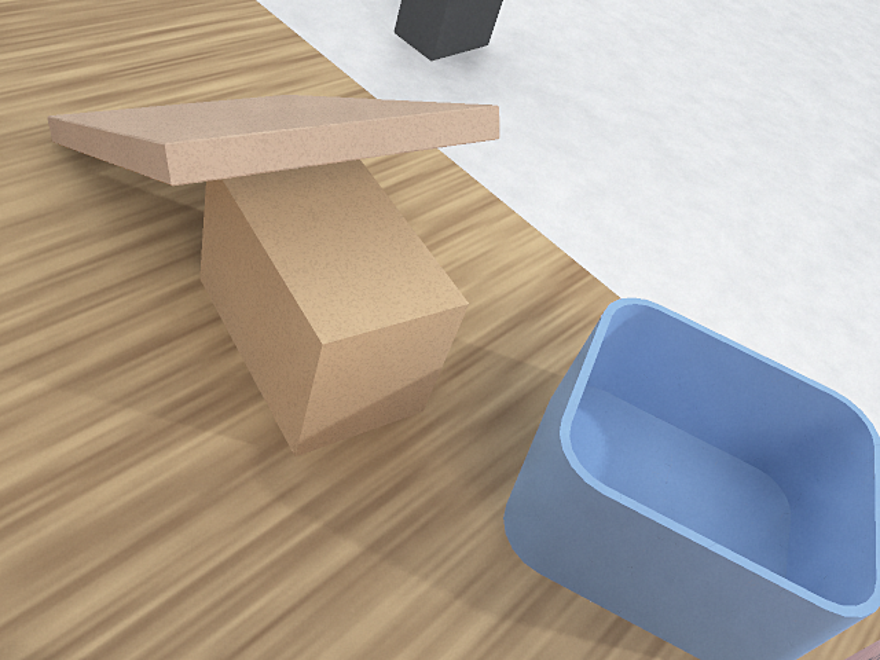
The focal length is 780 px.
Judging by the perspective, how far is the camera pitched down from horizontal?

45 deg

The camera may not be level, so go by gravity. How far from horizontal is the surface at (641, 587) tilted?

90 deg

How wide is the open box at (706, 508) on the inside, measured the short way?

8.7 centimetres

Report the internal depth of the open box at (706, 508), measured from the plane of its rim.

5.0 centimetres

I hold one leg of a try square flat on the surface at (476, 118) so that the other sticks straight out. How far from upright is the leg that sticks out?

58 deg

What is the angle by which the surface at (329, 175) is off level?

0 deg

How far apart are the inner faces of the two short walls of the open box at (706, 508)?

10.0 centimetres

